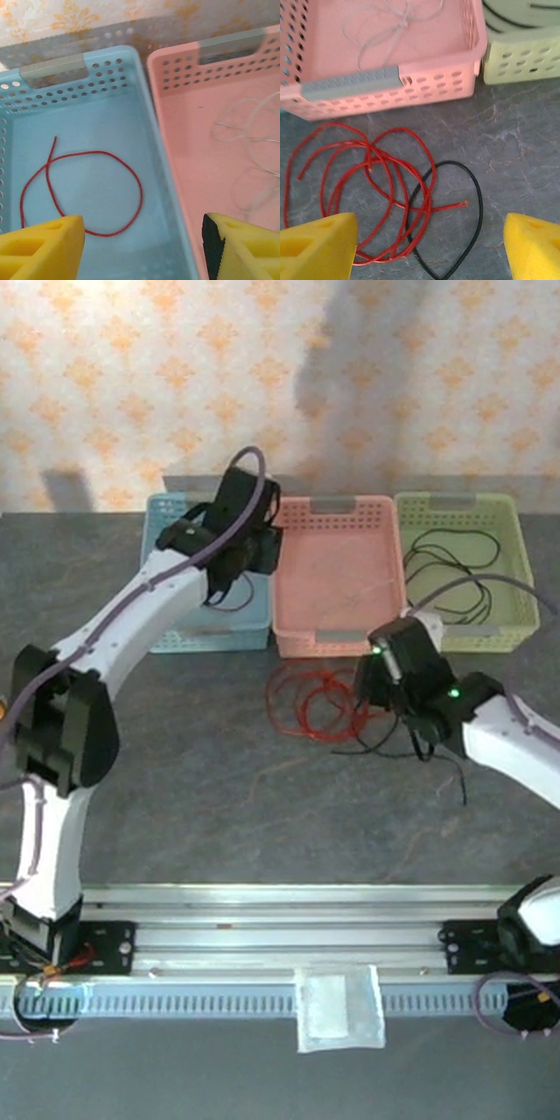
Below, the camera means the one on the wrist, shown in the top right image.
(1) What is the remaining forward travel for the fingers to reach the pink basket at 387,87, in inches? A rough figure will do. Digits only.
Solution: 4
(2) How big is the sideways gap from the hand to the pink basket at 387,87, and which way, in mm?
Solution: 33 left
